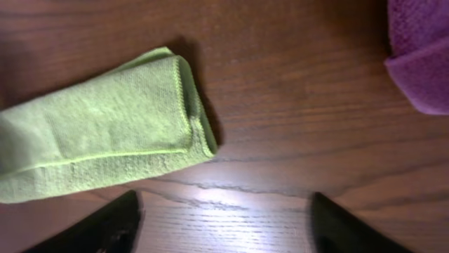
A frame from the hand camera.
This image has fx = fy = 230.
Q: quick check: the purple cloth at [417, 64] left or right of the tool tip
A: Right.
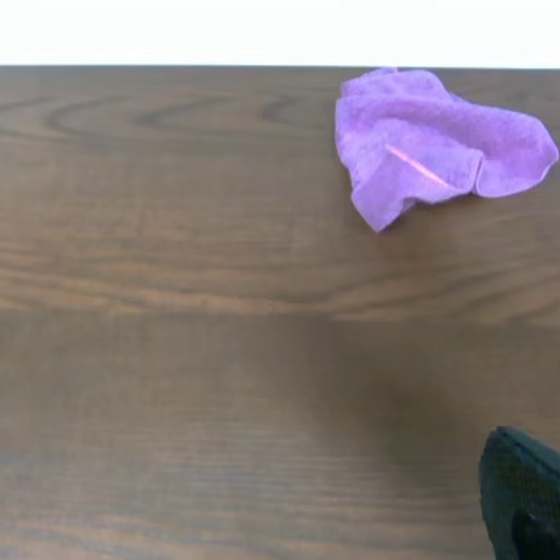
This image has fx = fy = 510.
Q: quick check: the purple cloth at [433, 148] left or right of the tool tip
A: Right.
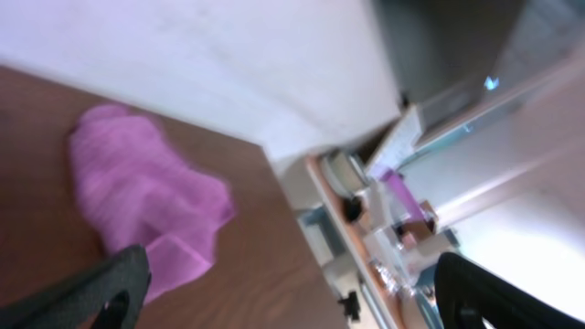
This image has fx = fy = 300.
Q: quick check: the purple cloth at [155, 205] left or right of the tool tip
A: Left.
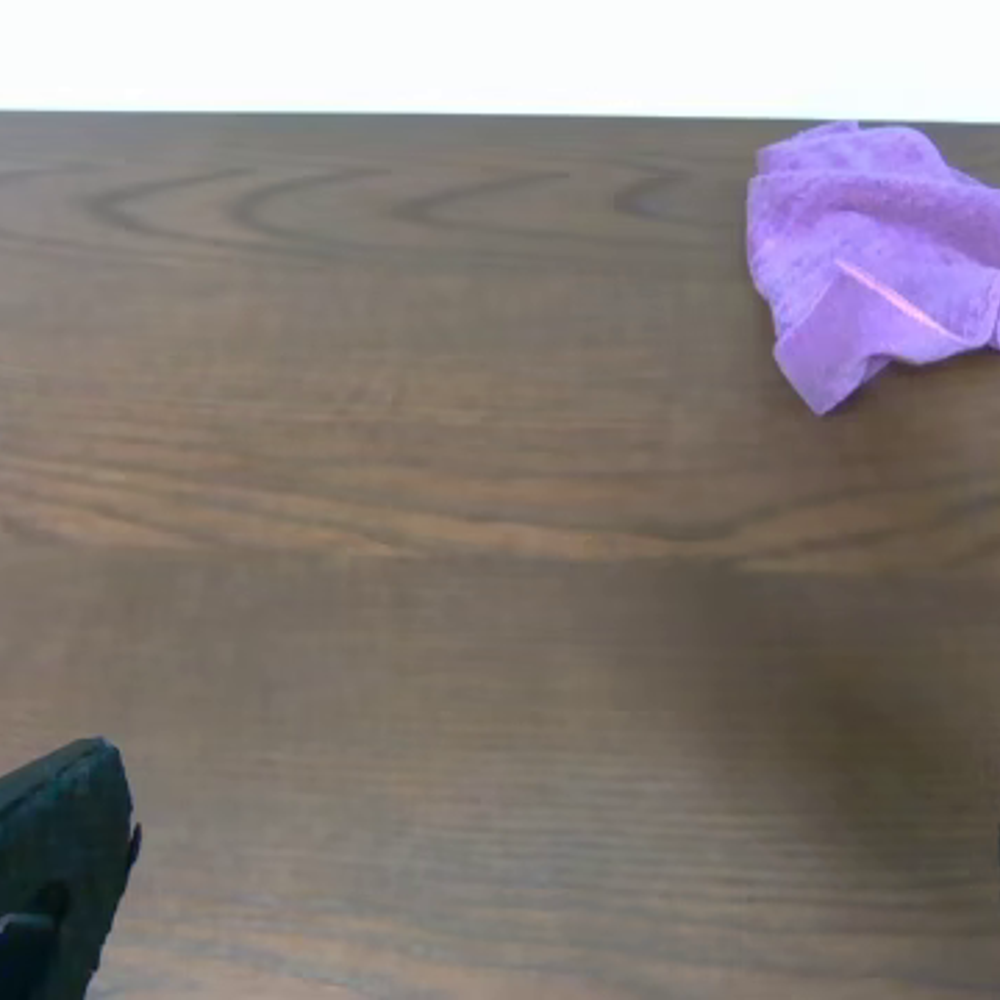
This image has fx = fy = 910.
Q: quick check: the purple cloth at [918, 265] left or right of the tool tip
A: Right.
